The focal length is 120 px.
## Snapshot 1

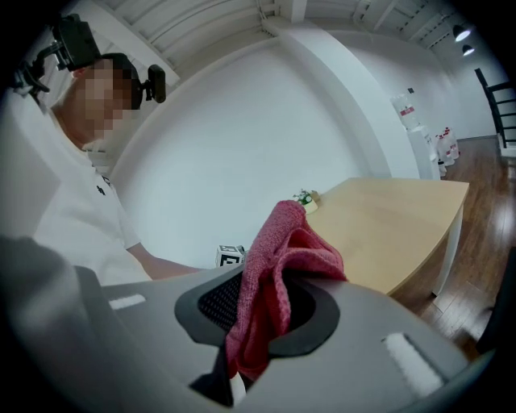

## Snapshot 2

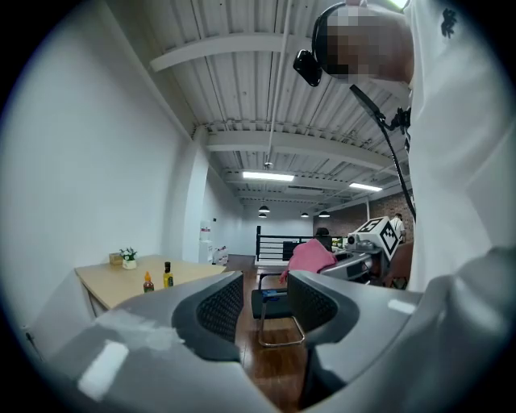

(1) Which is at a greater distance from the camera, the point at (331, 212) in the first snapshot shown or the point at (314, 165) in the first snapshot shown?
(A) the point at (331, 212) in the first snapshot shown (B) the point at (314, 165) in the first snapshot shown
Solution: B
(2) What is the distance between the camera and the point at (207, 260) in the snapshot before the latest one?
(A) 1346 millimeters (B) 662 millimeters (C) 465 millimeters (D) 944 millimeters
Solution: A
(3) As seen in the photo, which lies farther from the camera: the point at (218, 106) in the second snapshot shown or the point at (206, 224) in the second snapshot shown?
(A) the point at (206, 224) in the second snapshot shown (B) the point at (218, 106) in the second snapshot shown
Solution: A
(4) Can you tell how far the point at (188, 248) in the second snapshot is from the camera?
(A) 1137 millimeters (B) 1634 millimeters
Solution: B
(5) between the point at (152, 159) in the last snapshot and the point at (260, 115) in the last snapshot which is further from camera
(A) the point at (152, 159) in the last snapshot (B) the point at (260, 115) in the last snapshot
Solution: B
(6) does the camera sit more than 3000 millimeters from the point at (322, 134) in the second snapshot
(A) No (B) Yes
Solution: A
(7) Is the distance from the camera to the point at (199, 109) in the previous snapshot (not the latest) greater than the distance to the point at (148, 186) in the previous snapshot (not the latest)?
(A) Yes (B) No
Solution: B
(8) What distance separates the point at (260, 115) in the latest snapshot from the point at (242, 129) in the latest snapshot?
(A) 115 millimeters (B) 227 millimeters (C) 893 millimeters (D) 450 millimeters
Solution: D
